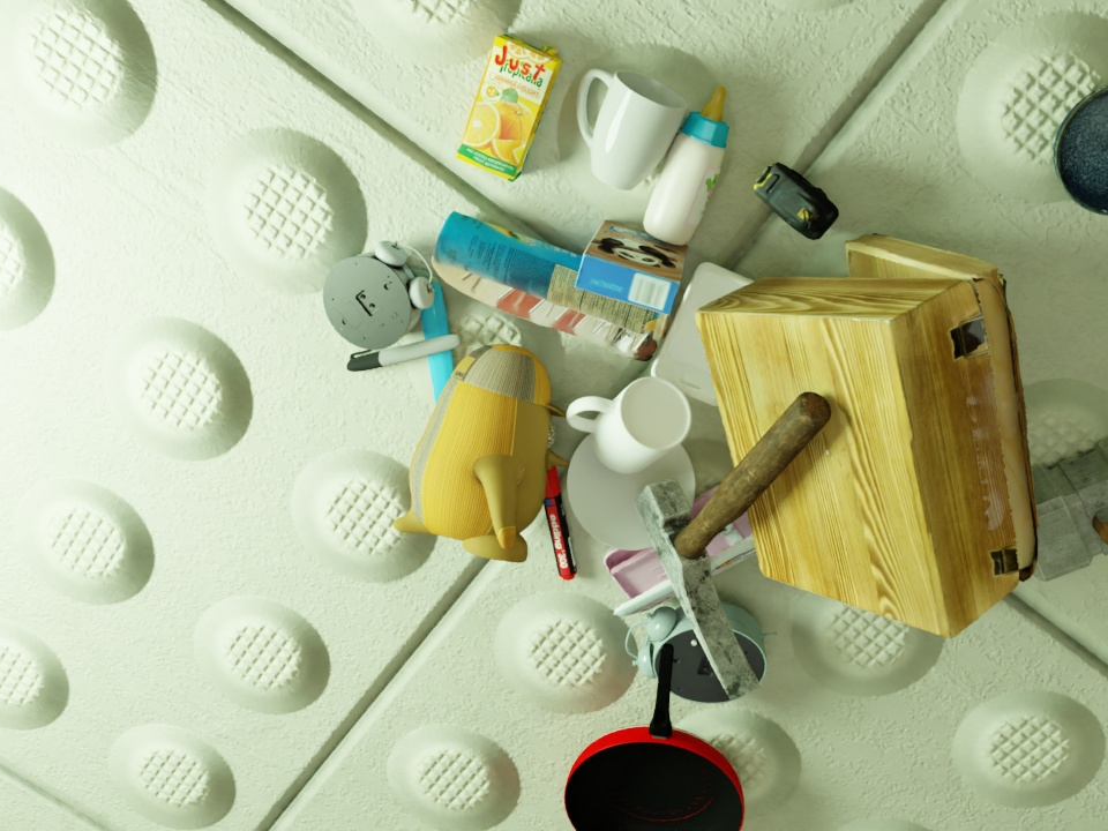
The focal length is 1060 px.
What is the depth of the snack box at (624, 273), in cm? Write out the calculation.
Edge pixels: (585, 250), (681, 279)
True span parallel to the image plane ≈ 9.2 cm
Span in the image = √((681 − 585)² + (279 − 250)²) = 100 px
Depth = focal length × true span / span in the image = 1060 × 9.2 / 100 = 97.5 cm
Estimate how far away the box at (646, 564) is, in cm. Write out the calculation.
Edge pixels: (612, 611), (750, 528)
True span parallel to the image plane ≈ 16.8 cm
Span in the image = √((750 − 612)² + (611 − 528)²) = 161 px
Depth = focal length × true span / span in the image = 1060 × 16.8 / 161 = 110.6 cm
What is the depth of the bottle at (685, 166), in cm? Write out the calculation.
Edge pixels: (724, 87), (660, 240)
True span parallel to the image plane ≈ 15.2 cm
Span in the image = √((724 − 660)² + (240 − 87)²) = 166 px
Depth = focal length × true span / span in the image = 1060 × 15.2 / 166 = 97.1 cm
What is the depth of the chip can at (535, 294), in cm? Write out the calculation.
Edge pixels: (436, 246), (666, 328)
True span parallel to the image plane ≈ 23.5 cm
Span in the image = √((666 − 436)² + (328 − 246)²) = 244 px
Depth = focal length × true span / span in the image = 1060 × 23.5 / 244 = 102.1 cm
